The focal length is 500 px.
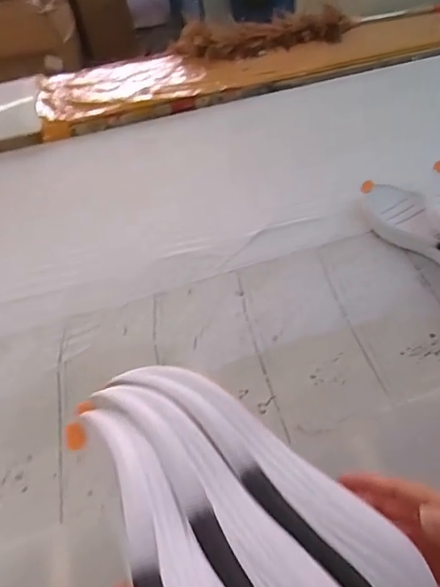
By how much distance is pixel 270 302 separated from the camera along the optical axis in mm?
708

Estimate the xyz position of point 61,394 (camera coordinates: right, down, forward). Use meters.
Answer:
(-0.194, 0.128, 0.660)

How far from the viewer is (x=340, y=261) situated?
28.87 inches

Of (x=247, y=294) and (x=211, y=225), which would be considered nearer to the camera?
(x=247, y=294)

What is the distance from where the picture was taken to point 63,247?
93.1cm

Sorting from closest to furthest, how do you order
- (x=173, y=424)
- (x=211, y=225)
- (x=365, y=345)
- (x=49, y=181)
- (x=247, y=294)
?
1. (x=173, y=424)
2. (x=365, y=345)
3. (x=247, y=294)
4. (x=211, y=225)
5. (x=49, y=181)

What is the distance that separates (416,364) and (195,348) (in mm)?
288

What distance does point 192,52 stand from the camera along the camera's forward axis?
1156mm

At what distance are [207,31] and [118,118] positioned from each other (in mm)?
298

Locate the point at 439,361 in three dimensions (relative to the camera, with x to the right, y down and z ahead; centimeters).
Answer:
(27.9, 8.6, 59.9)

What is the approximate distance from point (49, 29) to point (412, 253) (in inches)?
90.11

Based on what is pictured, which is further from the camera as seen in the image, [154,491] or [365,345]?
[365,345]

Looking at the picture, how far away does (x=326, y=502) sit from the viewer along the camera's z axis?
0.29 meters

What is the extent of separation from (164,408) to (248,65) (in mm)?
977

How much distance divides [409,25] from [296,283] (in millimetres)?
940

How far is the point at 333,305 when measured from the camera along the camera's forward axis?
27.17 inches

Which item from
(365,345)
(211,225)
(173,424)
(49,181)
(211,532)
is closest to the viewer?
(211,532)

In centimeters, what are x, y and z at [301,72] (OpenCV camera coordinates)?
(19.2, -50.2, 113.1)

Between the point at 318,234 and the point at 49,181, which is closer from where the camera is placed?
the point at 318,234

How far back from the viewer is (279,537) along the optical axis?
277mm

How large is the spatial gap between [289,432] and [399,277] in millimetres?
282

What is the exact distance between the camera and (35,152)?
1.07 m

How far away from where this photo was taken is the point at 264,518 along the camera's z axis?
11.30 inches
